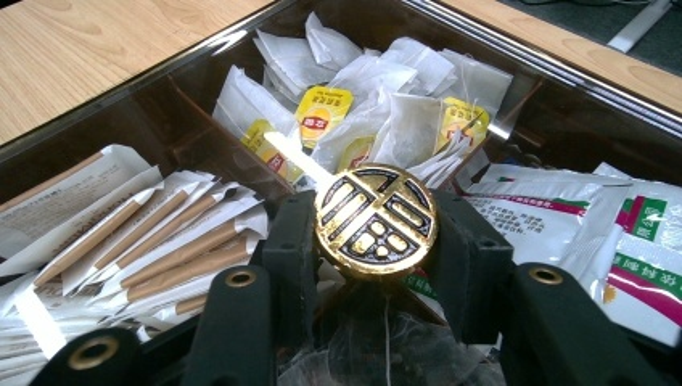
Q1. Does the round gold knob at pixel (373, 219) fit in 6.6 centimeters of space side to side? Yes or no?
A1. yes

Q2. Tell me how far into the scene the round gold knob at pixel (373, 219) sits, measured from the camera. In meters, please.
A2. 0.09

